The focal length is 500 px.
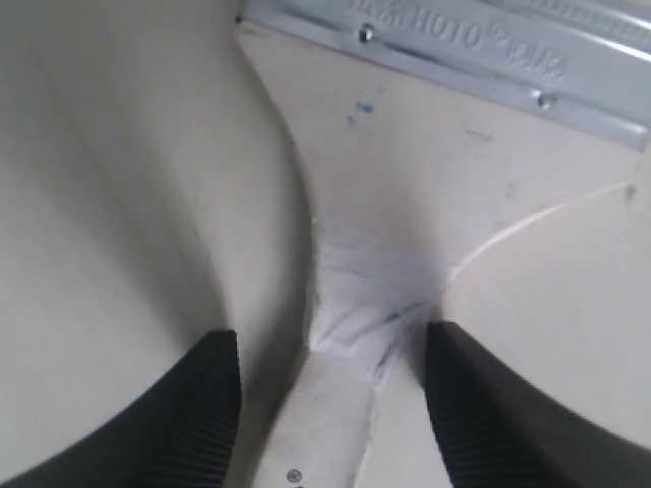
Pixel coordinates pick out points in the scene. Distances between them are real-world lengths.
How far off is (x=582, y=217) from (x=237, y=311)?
0.09 meters

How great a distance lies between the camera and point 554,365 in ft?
0.41

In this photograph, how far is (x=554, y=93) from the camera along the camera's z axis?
11.0 centimetres

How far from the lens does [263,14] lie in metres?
0.11

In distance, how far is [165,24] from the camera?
11.9 cm

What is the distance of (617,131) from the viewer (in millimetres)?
111

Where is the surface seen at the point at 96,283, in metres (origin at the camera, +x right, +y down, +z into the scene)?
(-0.056, 0.015, 0.125)

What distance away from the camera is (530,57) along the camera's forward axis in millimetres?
109

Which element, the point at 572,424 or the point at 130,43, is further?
the point at 130,43

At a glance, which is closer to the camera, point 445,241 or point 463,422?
point 463,422

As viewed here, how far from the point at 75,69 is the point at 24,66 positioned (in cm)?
1.2

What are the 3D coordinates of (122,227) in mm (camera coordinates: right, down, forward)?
(-49, 1, 124)

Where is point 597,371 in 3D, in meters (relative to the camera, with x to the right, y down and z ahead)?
(0.067, 0.036, 0.124)

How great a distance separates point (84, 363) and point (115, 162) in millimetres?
51

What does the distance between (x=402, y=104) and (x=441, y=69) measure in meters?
0.01

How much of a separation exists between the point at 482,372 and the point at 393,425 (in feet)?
0.14

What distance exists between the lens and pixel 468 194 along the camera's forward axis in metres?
0.11

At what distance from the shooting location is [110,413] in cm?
12.9

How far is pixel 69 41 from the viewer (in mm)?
120

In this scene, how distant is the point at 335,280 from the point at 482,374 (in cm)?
3.7

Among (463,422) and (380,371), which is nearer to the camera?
(463,422)
